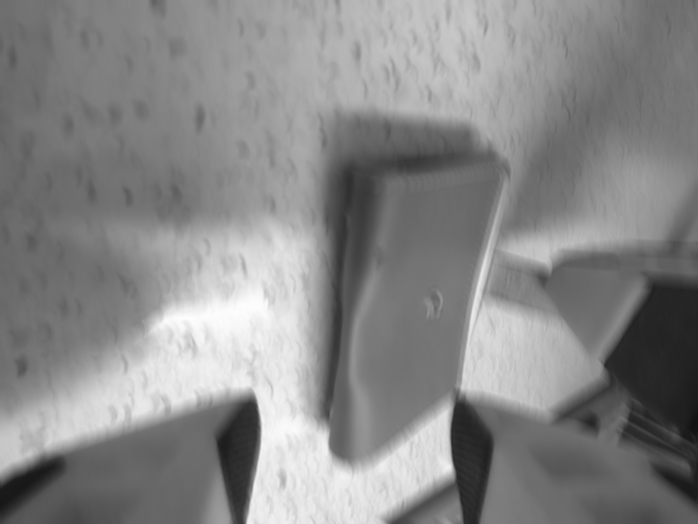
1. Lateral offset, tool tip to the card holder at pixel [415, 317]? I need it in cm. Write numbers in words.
Right two centimetres
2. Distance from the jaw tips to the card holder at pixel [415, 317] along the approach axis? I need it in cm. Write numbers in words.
Six centimetres
